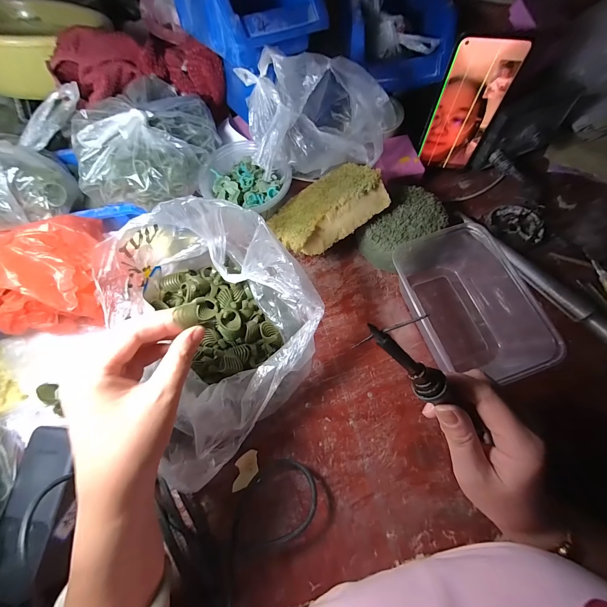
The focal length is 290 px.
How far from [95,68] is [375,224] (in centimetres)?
39.5

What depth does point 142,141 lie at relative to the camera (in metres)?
0.325

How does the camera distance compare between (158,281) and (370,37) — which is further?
(370,37)

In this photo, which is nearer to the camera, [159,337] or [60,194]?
[159,337]

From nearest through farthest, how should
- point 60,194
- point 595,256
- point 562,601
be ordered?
1. point 562,601
2. point 60,194
3. point 595,256

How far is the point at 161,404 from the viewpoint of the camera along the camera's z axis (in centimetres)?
18.9

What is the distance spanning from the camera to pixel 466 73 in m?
0.319

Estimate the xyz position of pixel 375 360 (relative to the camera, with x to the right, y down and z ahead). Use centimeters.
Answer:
(8.4, 6.7, 34.1)

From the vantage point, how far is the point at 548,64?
31.6cm

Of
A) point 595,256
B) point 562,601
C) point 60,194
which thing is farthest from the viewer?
point 595,256

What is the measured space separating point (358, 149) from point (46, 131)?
1.201 ft

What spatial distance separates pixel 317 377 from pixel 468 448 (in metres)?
0.167

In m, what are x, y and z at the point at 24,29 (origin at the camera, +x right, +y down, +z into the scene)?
(-0.465, -0.456, 0.485)

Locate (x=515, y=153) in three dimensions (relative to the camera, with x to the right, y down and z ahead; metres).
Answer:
(0.304, -0.216, 0.418)

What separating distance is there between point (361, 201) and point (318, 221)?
0.056 meters

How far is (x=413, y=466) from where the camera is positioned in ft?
0.984

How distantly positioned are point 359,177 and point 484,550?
1.168ft

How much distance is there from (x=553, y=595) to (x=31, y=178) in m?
0.539

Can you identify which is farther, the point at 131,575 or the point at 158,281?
the point at 158,281

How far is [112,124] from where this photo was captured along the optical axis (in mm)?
317

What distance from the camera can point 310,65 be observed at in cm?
28.7

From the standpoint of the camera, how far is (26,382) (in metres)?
0.321

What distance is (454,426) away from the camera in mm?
203
